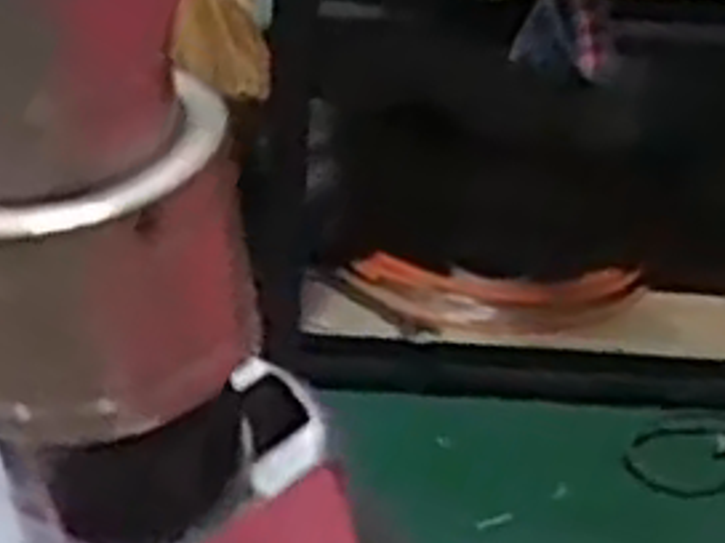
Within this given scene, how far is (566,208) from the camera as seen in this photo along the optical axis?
5.281ft

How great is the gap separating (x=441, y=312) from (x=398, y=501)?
7.14 inches

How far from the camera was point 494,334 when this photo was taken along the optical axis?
1.355 meters

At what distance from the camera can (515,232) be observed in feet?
5.293

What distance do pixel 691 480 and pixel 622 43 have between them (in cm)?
37.4

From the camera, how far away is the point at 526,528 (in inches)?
55.63

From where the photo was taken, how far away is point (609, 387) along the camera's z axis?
1.374 metres

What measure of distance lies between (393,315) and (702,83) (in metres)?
0.324

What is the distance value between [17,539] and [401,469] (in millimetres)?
1282

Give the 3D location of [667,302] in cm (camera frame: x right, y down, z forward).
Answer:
(27.7, 2.9, 140.9)

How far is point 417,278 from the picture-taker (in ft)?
4.477

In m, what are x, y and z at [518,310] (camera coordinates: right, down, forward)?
(0.138, 0.035, 1.365)

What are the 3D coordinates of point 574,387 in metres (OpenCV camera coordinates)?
(0.189, 0.105, 1.372)

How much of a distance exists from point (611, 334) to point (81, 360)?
1.308 m

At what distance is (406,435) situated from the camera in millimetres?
1380

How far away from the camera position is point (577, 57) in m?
1.121

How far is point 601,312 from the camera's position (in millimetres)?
1406
